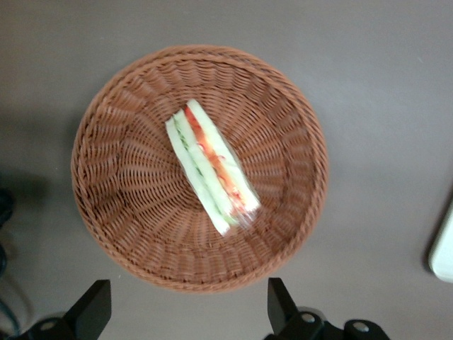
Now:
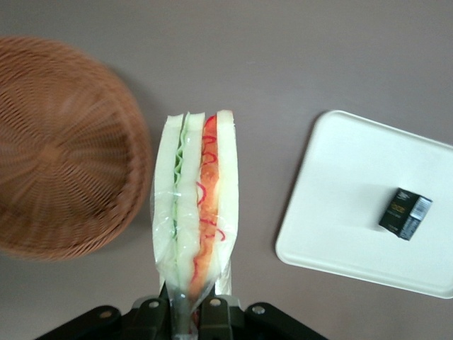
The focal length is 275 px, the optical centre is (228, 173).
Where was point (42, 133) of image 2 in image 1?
hidden
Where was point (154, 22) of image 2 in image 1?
[318, 16]
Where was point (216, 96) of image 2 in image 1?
[379, 99]
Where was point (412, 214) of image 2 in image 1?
out of view
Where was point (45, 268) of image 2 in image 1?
[184, 293]
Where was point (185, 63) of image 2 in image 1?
[349, 63]
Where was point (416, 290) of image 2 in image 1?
out of view
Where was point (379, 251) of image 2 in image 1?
out of view
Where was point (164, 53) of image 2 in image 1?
[327, 52]
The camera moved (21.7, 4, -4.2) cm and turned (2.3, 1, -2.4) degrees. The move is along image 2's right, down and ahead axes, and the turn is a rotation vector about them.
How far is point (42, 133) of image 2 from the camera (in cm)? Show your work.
In image 1: hidden, so can't triangulate
Depth by eye ≈ 38.8 cm
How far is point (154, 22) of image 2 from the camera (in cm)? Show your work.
In image 1: (318, 16)
Lens distortion: small
Without the rotation = (318, 16) rotated by (-2.3, -1, 2.4) degrees = (317, 35)
Disparity in x = 317 - 154 = 163 px
Pixels from centre = 317 - 228 = 89 px
Depth = (focal length * move right - pixels from centre * move ahead) / disparity = (275 * 21.7 - 89 * (-4.2)) / 163 = (5967.5 - (-373.8)) / 163 = 6341.3 / 163 = 38.9 cm
